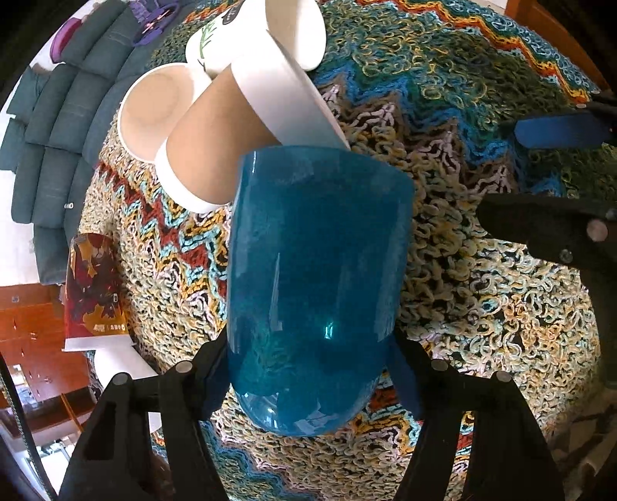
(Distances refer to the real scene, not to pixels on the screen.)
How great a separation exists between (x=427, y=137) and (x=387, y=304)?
0.092 meters

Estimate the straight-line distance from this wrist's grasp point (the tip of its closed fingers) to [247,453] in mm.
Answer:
146

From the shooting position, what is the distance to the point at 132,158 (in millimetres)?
185

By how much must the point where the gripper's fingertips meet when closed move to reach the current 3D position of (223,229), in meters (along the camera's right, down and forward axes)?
(-0.054, -0.053, 0.012)

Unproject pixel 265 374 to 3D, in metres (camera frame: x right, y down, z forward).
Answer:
(-0.015, 0.038, 0.071)

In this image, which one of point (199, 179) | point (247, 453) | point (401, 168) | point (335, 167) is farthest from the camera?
point (247, 453)

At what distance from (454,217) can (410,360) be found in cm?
7.2

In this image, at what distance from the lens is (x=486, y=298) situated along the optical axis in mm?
96

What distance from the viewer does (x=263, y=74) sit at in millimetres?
58

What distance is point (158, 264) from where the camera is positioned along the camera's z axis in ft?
0.546

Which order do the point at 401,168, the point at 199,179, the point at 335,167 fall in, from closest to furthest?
the point at 335,167, the point at 199,179, the point at 401,168

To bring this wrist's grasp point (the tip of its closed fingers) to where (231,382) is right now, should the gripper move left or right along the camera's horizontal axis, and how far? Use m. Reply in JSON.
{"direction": "left", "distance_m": 0.032}

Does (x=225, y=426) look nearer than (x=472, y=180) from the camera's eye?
No

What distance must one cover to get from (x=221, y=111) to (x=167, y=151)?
0.038 metres

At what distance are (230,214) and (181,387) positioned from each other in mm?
107

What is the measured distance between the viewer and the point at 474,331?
9.8 centimetres

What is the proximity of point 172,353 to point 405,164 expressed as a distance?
0.218 m

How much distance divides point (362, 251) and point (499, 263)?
86 mm

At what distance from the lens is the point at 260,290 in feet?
0.225

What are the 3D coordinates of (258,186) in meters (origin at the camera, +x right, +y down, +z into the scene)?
(-0.015, -0.021, 0.067)

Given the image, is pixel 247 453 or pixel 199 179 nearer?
pixel 199 179

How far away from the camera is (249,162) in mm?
69

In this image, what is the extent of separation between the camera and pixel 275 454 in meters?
0.137

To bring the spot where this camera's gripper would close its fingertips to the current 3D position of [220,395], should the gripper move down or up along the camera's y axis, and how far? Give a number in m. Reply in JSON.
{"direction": "down", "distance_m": 0.018}

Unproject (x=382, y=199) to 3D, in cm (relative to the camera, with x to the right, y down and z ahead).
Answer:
(2.3, -1.8, 7.0)

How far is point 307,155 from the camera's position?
0.063 m

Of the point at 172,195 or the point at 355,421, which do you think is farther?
the point at 355,421
